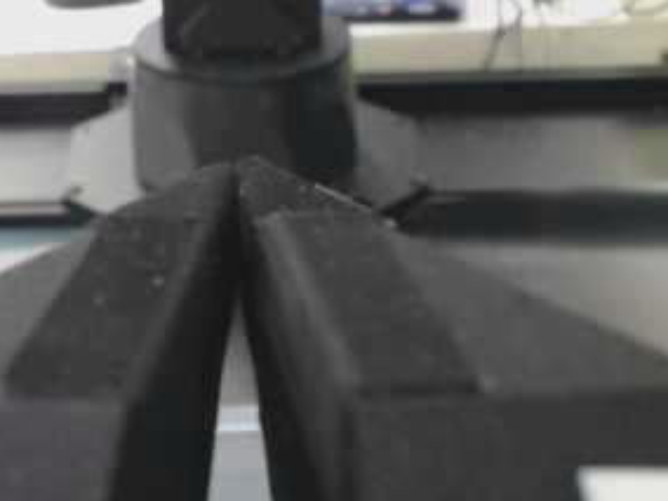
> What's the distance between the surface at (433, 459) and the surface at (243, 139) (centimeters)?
Roughly 71.2 cm in a straight line.
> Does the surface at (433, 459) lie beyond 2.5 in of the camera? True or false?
true
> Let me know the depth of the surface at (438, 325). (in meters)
0.099 m or so.
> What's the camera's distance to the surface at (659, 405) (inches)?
Maybe 3.4 in.
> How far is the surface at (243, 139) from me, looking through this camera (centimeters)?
The depth is 78.7 cm.
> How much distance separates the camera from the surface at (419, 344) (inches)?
Roughly 3.8 in from the viewpoint.
